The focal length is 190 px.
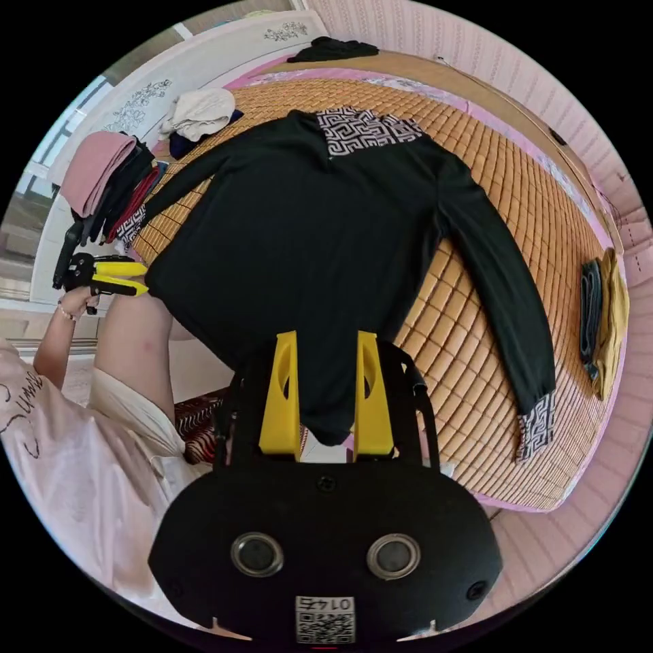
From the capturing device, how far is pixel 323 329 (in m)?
0.244

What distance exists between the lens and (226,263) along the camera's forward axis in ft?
0.880

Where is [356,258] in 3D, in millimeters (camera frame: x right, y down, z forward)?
(43, -98, 241)

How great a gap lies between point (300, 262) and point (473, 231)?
0.264 metres

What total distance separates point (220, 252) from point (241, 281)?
0.074m

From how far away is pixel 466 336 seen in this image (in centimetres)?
22.0

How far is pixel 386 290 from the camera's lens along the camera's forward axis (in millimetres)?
234

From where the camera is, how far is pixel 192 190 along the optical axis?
0.304 metres

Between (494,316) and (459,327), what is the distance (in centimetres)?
6.1

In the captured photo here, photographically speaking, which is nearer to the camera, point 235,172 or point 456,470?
point 456,470

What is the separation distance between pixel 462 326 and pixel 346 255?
18.6 cm

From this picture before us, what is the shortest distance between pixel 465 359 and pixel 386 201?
25.4 centimetres

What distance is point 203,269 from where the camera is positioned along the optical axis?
0.274 metres

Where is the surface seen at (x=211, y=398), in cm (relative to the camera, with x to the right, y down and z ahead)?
(-33.5, 19.3, 48.7)

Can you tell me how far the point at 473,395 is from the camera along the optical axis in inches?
8.46

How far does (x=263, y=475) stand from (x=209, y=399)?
0.558m

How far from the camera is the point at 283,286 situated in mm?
253

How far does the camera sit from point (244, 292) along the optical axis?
26.1 cm

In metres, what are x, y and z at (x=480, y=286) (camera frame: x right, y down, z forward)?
(0.216, -0.065, 0.208)
